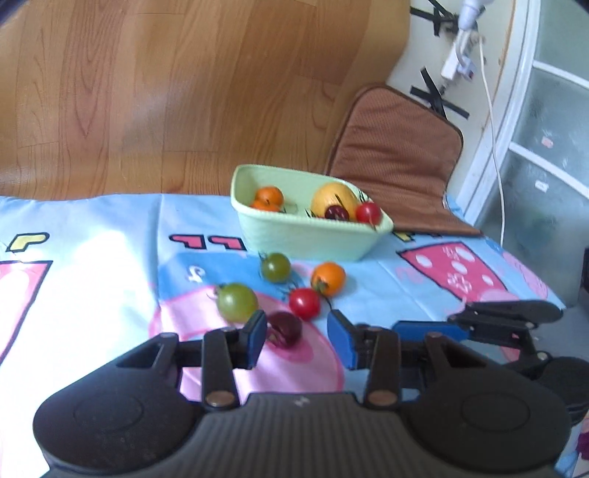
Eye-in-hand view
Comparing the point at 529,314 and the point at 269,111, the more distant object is the point at 269,111.
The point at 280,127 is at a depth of 408 mm.
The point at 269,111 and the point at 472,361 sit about 415 mm from each other.
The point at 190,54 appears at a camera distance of 273 mm.
